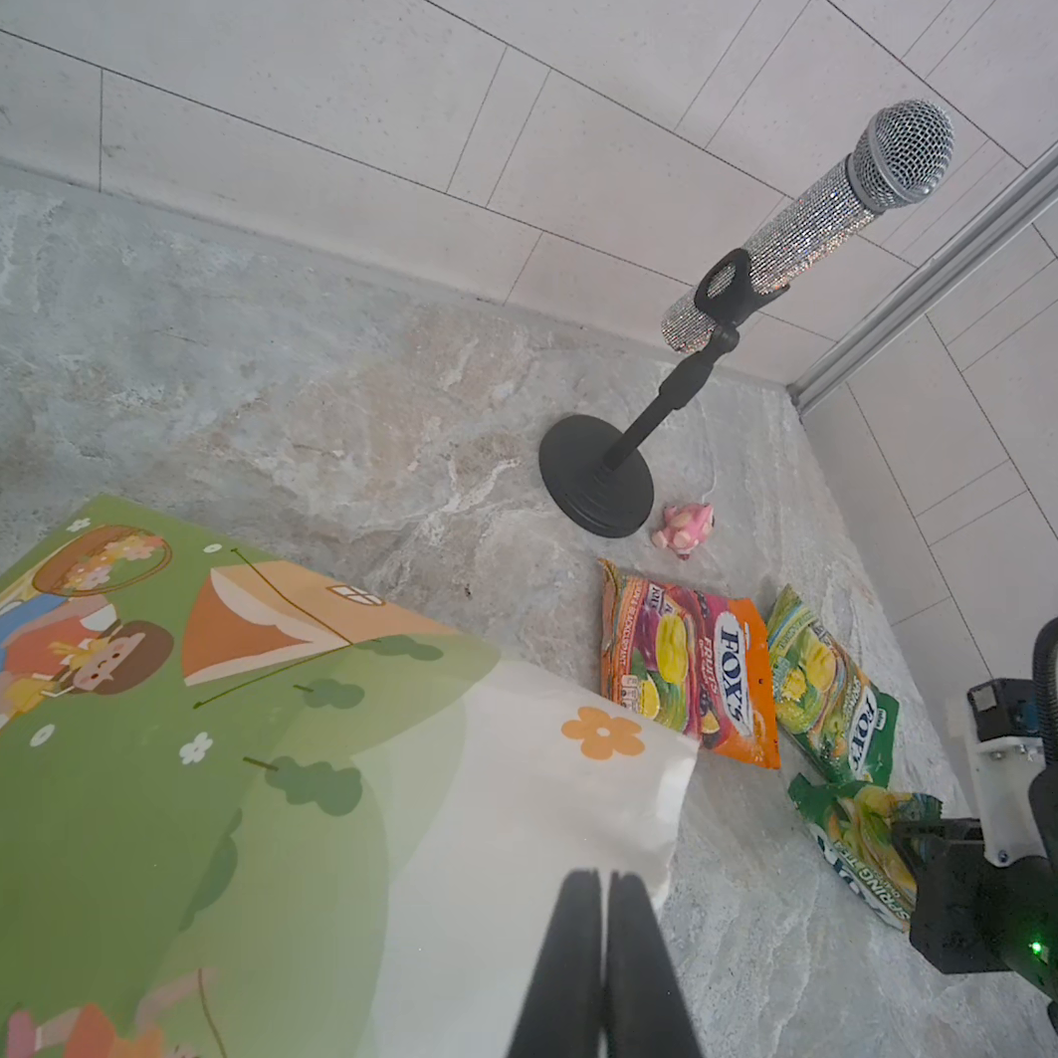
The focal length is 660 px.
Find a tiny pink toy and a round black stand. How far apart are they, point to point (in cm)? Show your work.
Tiny pink toy: pixel (687, 518), depth ≈ 60.1 cm
Round black stand: pixel (607, 497), depth ≈ 57.8 cm
Gap across the image ≈ 7.4 cm
Depth gap = 60.1 - 57.8 = 2.3 cm
Distance = sqrt(gap across the image^2 + depth gap^2) = sqrt(7.4^2 + 2.3^2) = 7.7 cm
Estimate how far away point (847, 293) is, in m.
0.796
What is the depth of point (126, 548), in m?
0.256
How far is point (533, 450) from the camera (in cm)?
57.7
